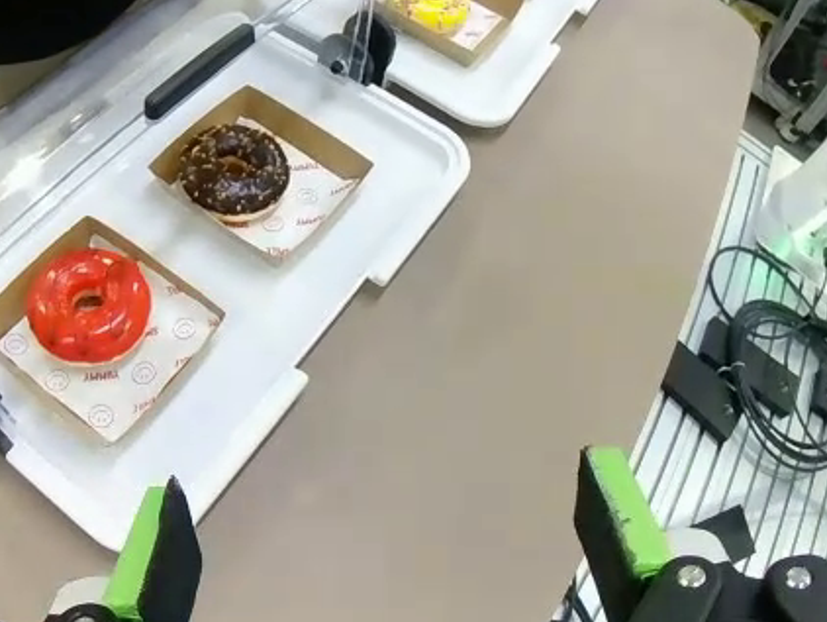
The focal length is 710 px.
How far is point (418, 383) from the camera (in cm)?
53.4
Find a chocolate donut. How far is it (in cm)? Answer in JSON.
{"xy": [236, 173], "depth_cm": 57.4}
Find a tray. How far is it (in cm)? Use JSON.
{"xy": [214, 420], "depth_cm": 49.2}
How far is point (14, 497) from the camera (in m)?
0.45
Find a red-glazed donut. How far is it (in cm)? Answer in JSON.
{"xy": [89, 303], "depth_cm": 50.2}
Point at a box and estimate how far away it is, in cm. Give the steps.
Pixel: (328, 169)
Opposite edges: (194, 123), (330, 219)
Apparent span = √((330 − 194)² + (219 − 123)²) = 166 px
Real span ≈ 14.2 cm
Depth = focal length × real span ÷ apparent span = 710 × 14.2 ÷ 166 = 60.7 cm
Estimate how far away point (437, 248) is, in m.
0.60
